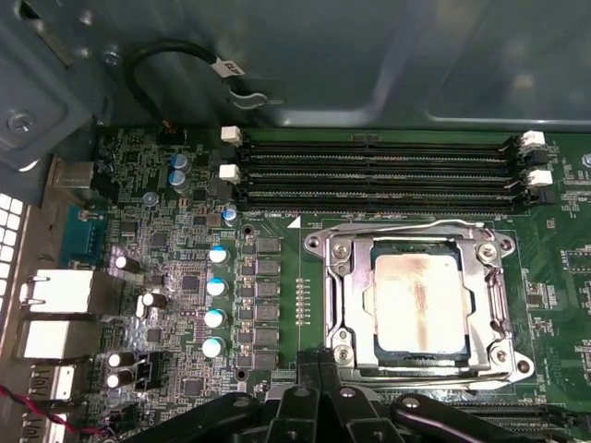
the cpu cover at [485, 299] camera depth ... 6.5 inches
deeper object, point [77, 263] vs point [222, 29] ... point [77, 263]
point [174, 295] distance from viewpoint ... 6.7 inches
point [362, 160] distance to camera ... 7.3 inches
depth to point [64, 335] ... 5.5 inches
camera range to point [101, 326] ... 6.4 inches
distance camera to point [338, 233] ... 6.9 inches
